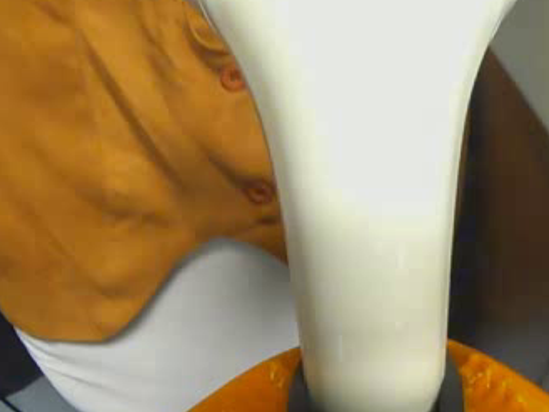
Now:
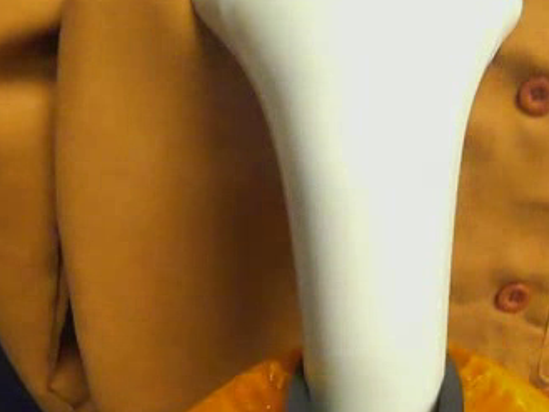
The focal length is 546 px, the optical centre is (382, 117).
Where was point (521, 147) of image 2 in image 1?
out of view
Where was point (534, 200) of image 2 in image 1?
out of view
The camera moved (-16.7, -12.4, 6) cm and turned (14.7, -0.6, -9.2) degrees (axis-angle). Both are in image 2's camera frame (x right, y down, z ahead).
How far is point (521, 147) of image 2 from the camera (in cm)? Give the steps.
Match in image 1: out of view, so can't triangulate
Depth ~ 21.0 cm
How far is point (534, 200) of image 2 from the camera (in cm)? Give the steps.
Match in image 1: out of view, so can't triangulate
Depth ~ 21.5 cm
